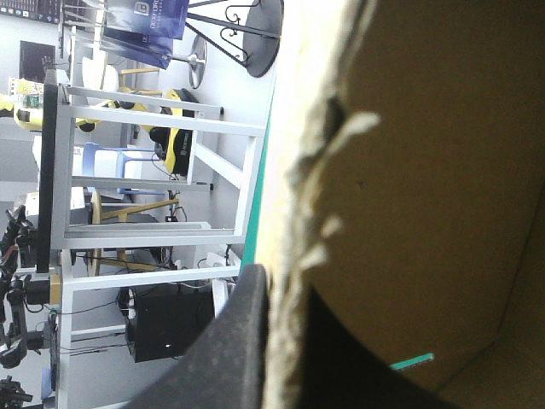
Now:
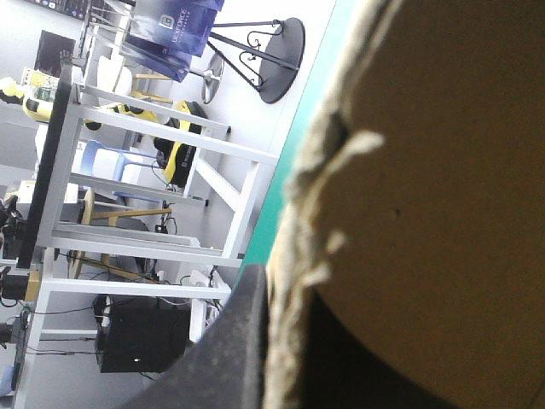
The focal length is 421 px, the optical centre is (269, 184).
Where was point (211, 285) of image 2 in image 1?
[228, 264]
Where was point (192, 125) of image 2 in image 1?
[184, 111]
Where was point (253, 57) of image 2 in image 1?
[234, 32]
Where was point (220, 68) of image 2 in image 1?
[203, 50]
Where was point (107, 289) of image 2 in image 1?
[128, 281]
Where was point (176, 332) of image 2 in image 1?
[202, 314]
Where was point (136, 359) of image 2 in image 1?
[167, 345]
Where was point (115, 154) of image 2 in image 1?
[114, 153]
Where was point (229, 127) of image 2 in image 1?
[221, 108]
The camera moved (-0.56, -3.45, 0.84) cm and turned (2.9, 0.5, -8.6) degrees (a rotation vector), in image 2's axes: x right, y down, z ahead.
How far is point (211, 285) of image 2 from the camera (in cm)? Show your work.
Same point in image 1: (228, 264)
Lens distortion: small
Without the rotation = (228, 264) rotated by (-2.9, -0.5, 8.6) degrees = (211, 279)
Shift in y = 279 − 285 = -6 px, too small to triangulate
Estimated depth ≈ 247.6 cm
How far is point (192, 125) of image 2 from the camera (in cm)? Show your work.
Same point in image 1: (184, 111)
Lens distortion: small
Without the rotation = (184, 111) rotated by (-2.9, -0.5, 8.6) degrees = (191, 121)
Shift in y = 121 − 125 = -4 px, too small to triangulate
Estimated depth ≈ 354.0 cm
